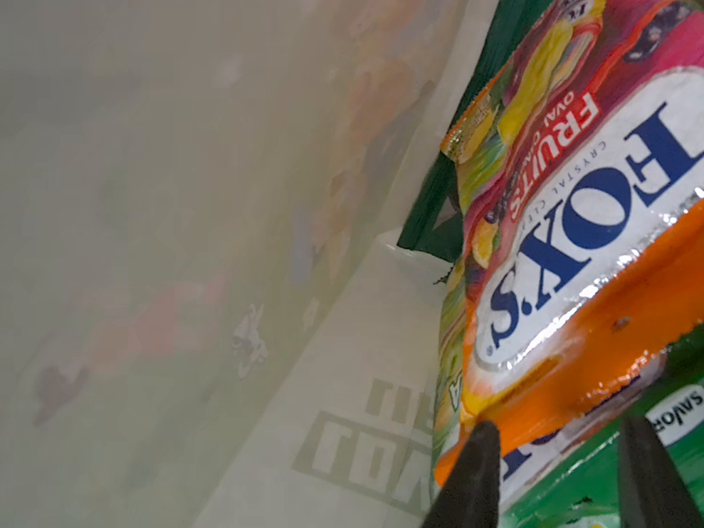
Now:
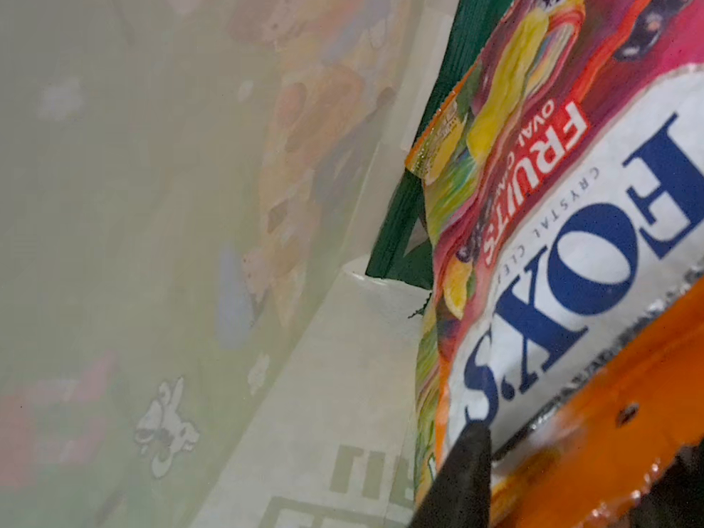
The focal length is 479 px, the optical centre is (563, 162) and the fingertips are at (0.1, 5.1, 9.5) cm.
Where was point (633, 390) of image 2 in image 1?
[624, 308]
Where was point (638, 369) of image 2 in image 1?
[628, 293]
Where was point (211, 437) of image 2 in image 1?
[275, 357]
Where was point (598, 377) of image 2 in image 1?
[597, 296]
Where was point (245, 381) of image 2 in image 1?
[301, 318]
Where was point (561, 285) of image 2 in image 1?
[572, 228]
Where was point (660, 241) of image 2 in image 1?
[647, 194]
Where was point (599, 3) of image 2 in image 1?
[613, 17]
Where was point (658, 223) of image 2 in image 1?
[647, 181]
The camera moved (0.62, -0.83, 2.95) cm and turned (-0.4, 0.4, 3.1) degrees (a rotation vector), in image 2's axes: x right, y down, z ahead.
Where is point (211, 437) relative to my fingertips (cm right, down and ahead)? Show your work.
In image 1: (275, 357)
Lens distortion: small
Corrected for the turn = (275, 357) rotated by (0.4, -0.4, -3.1) degrees = (282, 369)
Parallax in x = 282 − 211 = 71 px
Pixels from centre = 282 − 563 = -281 px
Depth = (focal length × move right − pixels from centre × move ahead) ÷ parallax = (479 × 0.62 − (-281) × 2.95) ÷ 71 = (296.98 − (-828.95)) ÷ 71 = 1125.93 ÷ 71 = 15.9 cm
Right of the camera ≈ -11.7 cm
Down from the camera ≈ 8.5 cm
From the fingertips = (right, down, depth) − fingertips = (-11.7, 8.5, 15.9) − (0.1, 5.1, 9.5) = (-11.8, 3.4, 6.4) cm
Would closing now pinch that exact spot? no
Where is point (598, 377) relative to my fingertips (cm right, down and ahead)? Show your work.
In image 1: (597, 296)
Lens distortion: small
Corrected for the turn = (597, 296) rotated by (0.4, -0.4, -3.1) degrees = (601, 290)
Parallax in y = 290 − 377 = -87 px
Pixels from centre = 290 − 162 = 128 px
Depth = (focal length × move down − pixels from centre × move ahead) ÷ parallax = (479 × (-0.83) − 128 × 2.95) ÷ (-87) = (-397.57 − 377.6) ÷ (-87) = -775.17 ÷ (-87) = 8.9 cm
Right of the camera ≈ 0.7 cm
Down from the camera ≈ 3.7 cm
From the fingertips = (right, down, depth) − fingertips = (0.7, 3.7, 8.9) − (0.1, 5.1, 9.5) = (0.6, -1.4, -0.6) cm
Would closing now pinch that exact spot? maybe
